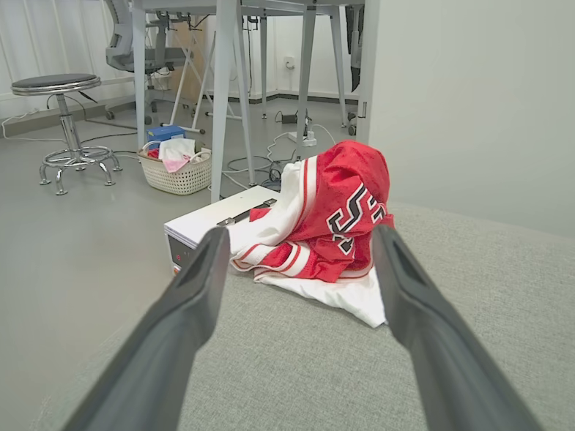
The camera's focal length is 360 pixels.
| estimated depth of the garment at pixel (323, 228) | 33.9 centimetres |
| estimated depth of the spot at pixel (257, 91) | 300.7 centimetres |
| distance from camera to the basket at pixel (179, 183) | 141.7 centimetres |
